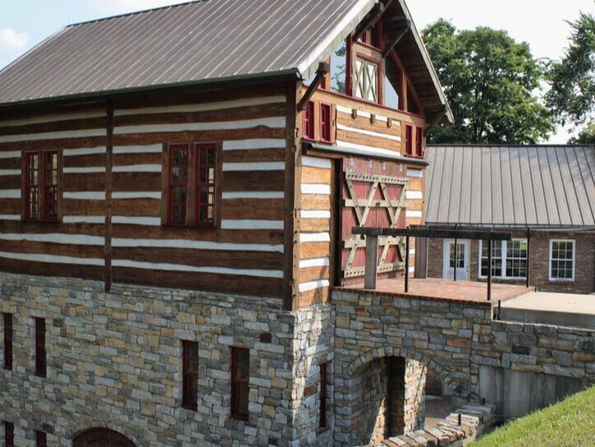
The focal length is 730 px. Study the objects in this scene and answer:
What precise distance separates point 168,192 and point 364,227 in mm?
3992

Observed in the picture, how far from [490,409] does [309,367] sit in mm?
3230

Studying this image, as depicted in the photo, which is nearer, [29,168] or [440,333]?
[440,333]

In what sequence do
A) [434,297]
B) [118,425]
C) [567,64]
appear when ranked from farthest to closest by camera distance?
[567,64]
[118,425]
[434,297]

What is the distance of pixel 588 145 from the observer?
29855mm

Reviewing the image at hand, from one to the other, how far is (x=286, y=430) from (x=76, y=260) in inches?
250

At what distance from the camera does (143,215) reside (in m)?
14.9

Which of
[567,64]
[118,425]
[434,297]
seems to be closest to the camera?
[434,297]

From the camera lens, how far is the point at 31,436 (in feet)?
56.4

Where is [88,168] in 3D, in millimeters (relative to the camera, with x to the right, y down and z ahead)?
(-4595, -1199, 15843)

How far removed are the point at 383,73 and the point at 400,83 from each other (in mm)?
898

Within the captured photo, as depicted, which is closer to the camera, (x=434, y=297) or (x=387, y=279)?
(x=434, y=297)

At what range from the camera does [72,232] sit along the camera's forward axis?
53.0 ft

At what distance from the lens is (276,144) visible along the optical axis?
42.9ft

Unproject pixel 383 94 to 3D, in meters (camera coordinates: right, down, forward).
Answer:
(1.89, -2.82, 16.05)

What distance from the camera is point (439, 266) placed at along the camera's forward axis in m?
27.4

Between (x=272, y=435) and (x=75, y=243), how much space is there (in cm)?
635

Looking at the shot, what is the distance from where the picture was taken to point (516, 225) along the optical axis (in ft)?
87.2

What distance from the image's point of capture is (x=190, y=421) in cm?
1432

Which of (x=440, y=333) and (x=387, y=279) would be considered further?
(x=387, y=279)

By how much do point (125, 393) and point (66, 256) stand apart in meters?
3.40

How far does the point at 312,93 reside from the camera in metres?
12.8

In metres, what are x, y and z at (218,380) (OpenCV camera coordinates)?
(-1.51, 2.99, 13.90)
